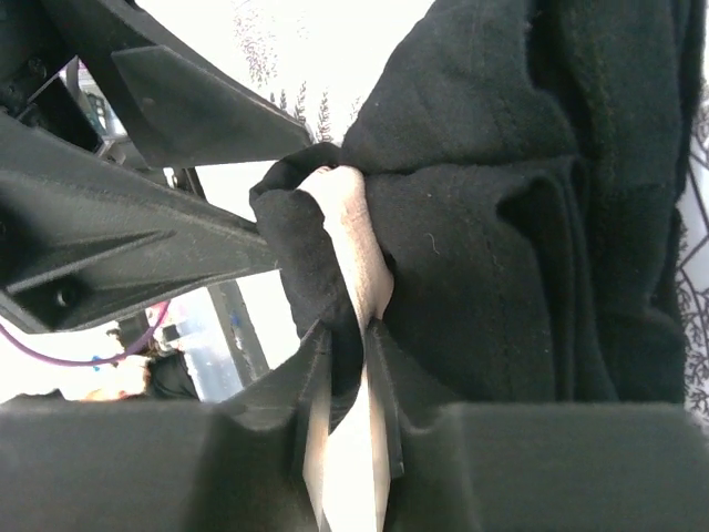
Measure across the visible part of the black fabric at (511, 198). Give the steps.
True size ≈ 10.9 cm
Edges: (253, 193), (674, 202)
Size in the image = √((674 − 253)² + (202 − 193)²) = 421 px
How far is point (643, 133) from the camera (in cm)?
7.7
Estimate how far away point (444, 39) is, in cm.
9.3
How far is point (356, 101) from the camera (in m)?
0.15
